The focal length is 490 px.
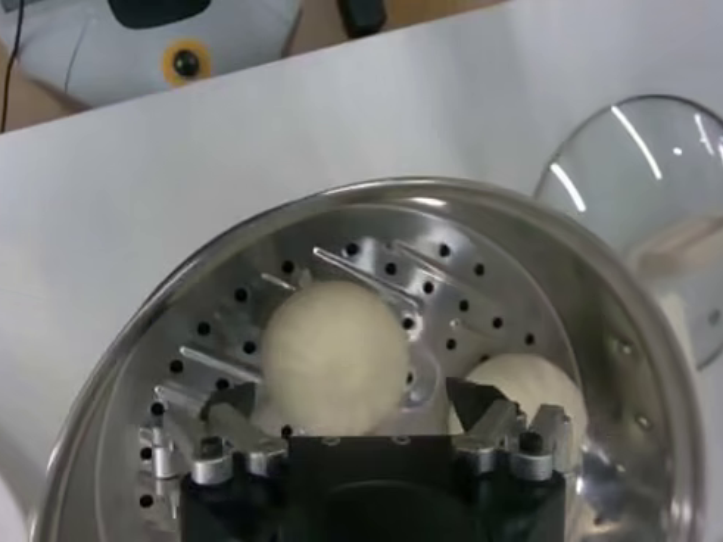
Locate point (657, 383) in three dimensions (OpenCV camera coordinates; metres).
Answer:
(0.146, 0.056, 0.246)

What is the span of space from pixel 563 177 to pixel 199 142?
1.091 ft

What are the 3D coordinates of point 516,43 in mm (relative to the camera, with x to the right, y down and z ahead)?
(140, -208, 454)

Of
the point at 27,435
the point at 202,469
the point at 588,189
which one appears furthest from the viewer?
the point at 588,189

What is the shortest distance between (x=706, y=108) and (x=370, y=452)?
1.801ft

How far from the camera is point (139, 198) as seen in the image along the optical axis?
36.4 cm

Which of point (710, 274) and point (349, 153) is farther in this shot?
point (710, 274)

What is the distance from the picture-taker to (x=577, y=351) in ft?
0.95

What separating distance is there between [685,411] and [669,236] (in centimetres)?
27.1

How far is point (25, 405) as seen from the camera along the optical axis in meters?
0.35

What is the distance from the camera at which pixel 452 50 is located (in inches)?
17.16

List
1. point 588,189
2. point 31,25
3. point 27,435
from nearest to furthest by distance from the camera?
point 27,435
point 588,189
point 31,25

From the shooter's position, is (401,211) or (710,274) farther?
(710,274)

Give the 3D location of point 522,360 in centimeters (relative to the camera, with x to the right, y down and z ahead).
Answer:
(8.9, 5.0, 27.7)

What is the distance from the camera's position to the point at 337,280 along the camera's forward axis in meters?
0.25

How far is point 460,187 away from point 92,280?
0.29 metres

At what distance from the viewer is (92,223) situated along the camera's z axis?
354mm

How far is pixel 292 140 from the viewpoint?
39.8 cm

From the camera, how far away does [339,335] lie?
0.24m

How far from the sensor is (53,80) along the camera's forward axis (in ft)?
2.72

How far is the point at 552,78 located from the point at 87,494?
0.49 meters

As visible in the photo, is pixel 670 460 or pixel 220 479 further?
pixel 670 460

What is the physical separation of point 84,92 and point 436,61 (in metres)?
0.70
